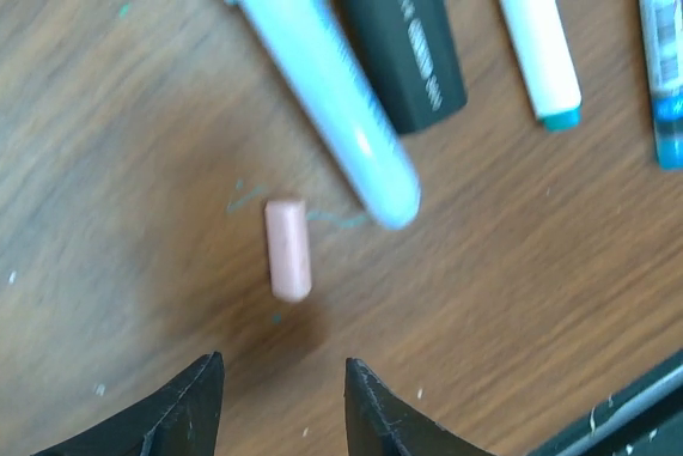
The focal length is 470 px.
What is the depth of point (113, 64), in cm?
12.4
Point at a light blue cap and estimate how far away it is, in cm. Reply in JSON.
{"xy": [565, 120], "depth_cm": 14.6}
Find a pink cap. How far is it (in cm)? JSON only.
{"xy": [285, 214], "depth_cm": 14.1}
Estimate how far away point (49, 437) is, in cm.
16.4
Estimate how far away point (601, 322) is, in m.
0.196
